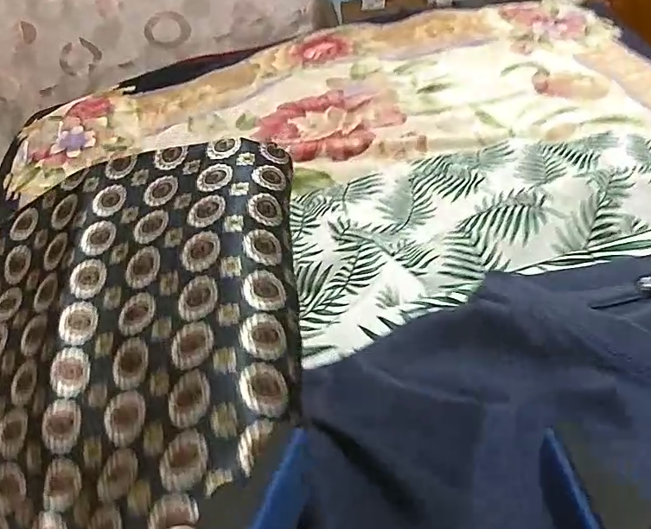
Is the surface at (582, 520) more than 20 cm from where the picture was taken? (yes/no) no
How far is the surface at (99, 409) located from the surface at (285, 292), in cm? 7.4 cm
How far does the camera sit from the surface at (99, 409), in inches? 5.9 in
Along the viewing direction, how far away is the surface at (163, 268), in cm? 18.4 cm
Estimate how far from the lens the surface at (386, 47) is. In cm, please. 110.1 cm
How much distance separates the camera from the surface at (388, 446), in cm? 15.4 cm
